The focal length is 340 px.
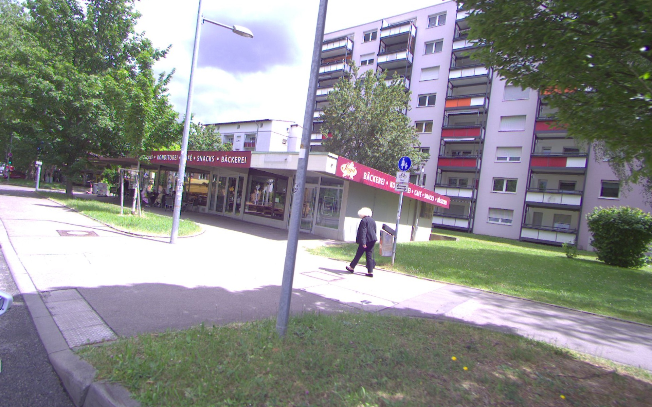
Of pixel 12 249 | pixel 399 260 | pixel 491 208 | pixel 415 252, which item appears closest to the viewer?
pixel 12 249

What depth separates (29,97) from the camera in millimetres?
19294

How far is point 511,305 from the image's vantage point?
21.2ft

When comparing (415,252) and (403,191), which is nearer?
(403,191)

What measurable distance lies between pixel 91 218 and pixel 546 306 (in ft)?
45.2

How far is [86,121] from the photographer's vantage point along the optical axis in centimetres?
1948

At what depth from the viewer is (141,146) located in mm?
13998

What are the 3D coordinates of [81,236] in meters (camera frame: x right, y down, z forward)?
(-6.18, 0.58, 8.41)

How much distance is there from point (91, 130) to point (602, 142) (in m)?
23.8

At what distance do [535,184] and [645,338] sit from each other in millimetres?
27620

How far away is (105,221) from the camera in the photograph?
36.1ft

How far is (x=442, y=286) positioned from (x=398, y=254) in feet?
14.5

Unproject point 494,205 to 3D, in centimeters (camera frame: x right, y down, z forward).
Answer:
(1549, -63, 3099)

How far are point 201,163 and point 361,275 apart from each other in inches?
506

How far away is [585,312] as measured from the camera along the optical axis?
6.35 m

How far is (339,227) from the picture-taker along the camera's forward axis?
15.5 m

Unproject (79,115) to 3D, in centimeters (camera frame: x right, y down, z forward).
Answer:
(-1353, -512, 1834)

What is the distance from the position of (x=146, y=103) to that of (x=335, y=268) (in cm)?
1000

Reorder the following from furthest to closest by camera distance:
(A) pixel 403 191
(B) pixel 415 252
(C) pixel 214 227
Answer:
(C) pixel 214 227, (B) pixel 415 252, (A) pixel 403 191

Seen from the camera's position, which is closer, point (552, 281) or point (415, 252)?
point (552, 281)

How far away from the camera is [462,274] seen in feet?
29.6

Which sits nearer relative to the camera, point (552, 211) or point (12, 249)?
point (12, 249)

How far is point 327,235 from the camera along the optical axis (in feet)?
52.1
